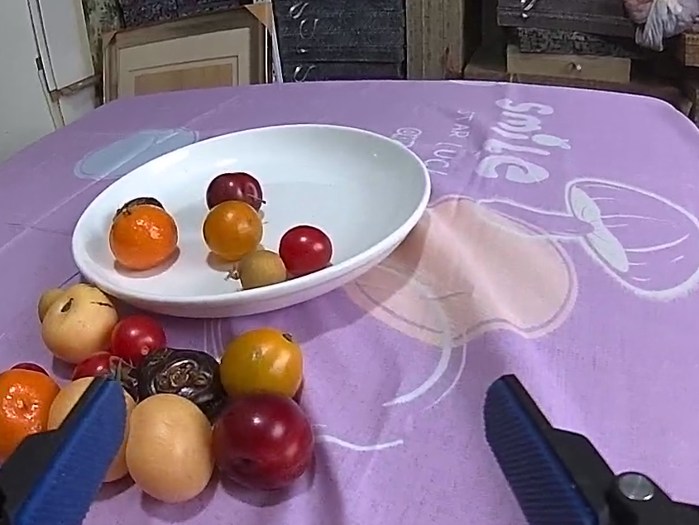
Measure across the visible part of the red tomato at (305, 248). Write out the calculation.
Physical size ~ 3.0 cm
Endpoints: (282, 260), (329, 238)
Size in the image = sqrt((329 - 282)**2 + (260 - 238)**2) = 52 px
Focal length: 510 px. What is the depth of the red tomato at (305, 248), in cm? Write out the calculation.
Depth = focal length * physical size / size in the image = 510 * 3.0 / 52 = 29.4 cm
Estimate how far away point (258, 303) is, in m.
0.264
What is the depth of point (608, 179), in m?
0.387
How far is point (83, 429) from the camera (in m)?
0.089
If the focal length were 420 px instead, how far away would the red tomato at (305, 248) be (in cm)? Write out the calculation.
Depth = focal length * physical size / size in the image = 420 * 3.0 / 52 = 24.2 cm
